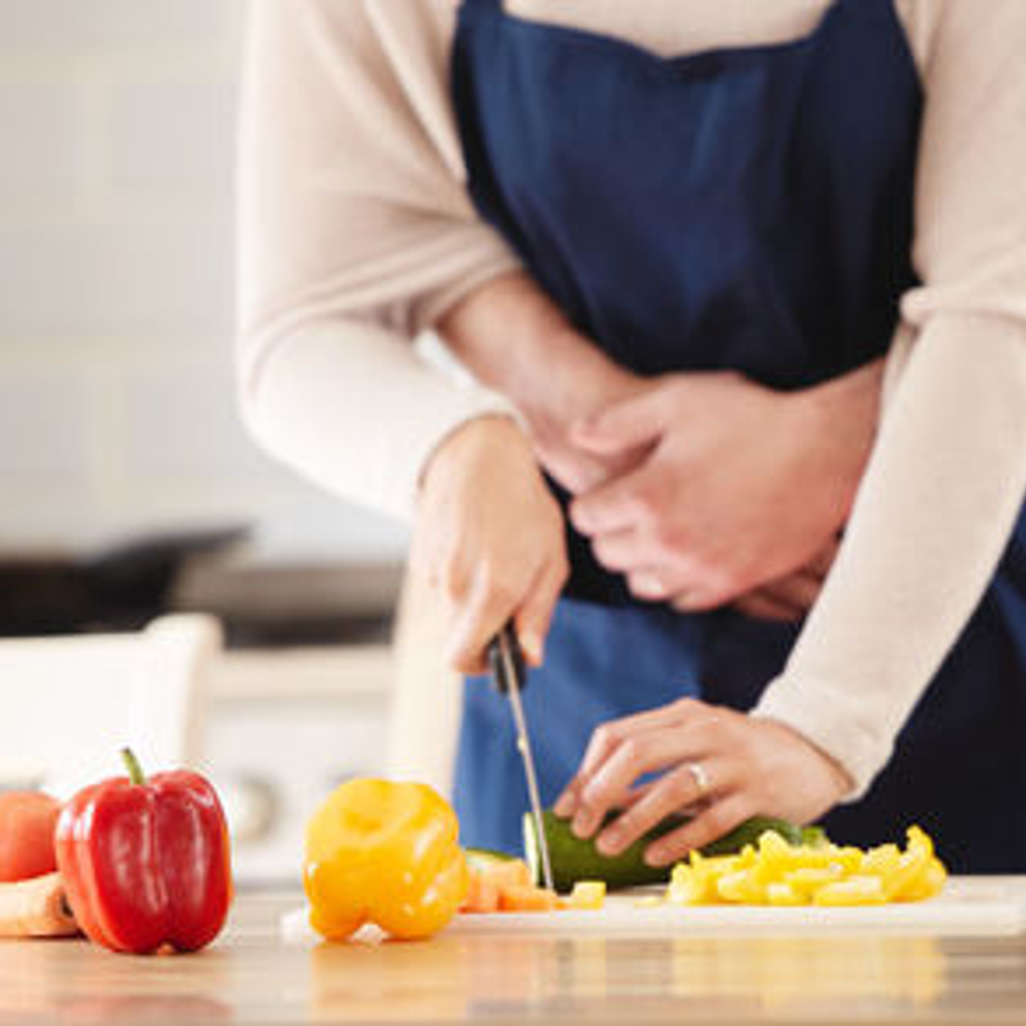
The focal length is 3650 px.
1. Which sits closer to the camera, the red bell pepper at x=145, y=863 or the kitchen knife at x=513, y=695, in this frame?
red bell pepper
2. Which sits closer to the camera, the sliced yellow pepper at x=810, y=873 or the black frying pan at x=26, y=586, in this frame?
sliced yellow pepper
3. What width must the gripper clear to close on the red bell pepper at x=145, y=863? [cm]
8.2
